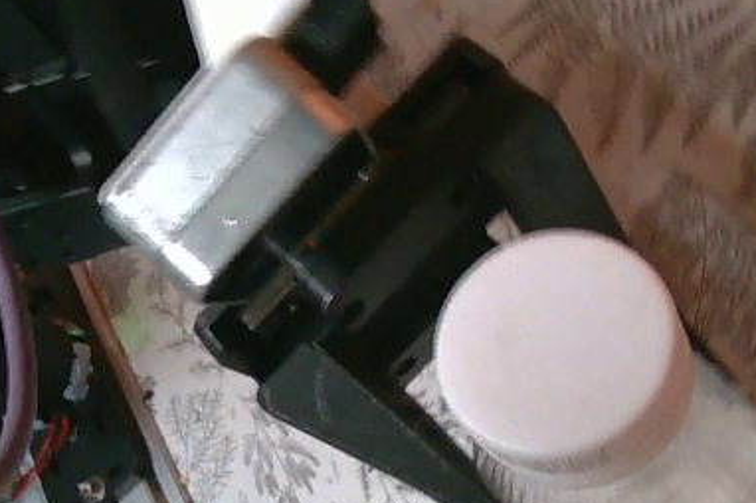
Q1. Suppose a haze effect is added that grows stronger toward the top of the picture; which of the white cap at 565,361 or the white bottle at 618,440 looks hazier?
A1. the white cap

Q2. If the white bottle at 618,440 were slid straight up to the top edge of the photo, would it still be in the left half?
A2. no

